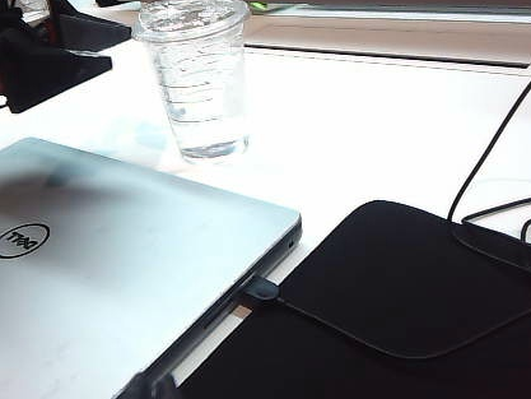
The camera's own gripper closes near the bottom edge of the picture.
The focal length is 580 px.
[request] left or right of the gripper, the laptop at pixel (51, 273)?
a: right b: left
[reply] b
[request] How far are you from the cup at pixel (192, 37)? Measure from the fingertips.
a: 23.1 centimetres b: 36.2 centimetres
[reply] b
[request] With 9.2 centimetres more along my pointing direction, would I still be short of the laptop at pixel (51, 273)?
a: No b: Yes
[reply] b
